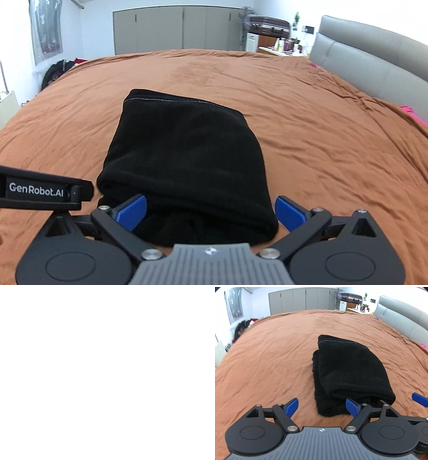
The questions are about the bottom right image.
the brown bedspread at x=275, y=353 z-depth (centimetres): 43.3
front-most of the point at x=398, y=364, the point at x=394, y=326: point at x=398, y=364
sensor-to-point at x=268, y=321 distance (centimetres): 84.5
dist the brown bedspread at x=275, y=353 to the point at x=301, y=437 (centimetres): 45.7
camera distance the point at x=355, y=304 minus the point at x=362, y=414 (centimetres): 162.9
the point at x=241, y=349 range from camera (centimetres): 46.2
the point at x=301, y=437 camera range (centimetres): 5.4
